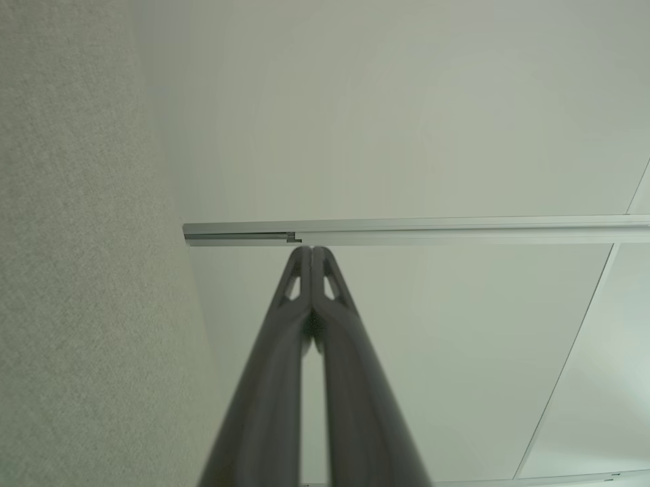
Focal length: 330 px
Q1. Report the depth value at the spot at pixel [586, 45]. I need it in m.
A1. 0.501 m

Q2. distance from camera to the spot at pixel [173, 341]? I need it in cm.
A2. 34.7 cm

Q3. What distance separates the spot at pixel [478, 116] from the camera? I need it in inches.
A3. 21.5 in

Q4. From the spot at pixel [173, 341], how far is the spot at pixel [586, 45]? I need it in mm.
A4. 725 mm

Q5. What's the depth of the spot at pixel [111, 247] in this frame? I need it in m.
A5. 0.241 m

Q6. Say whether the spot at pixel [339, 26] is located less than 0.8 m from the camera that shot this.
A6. yes

